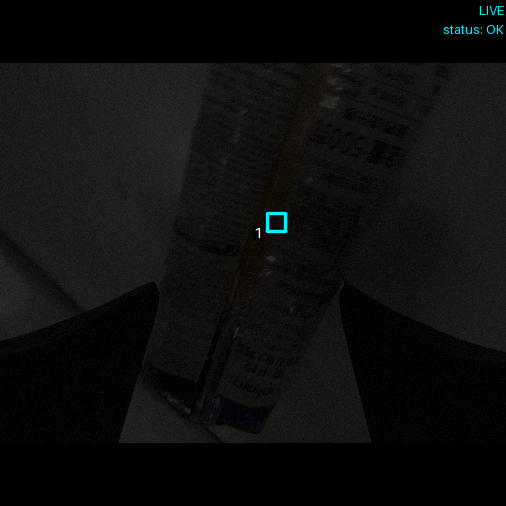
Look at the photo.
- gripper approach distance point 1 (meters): 0.013
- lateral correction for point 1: right
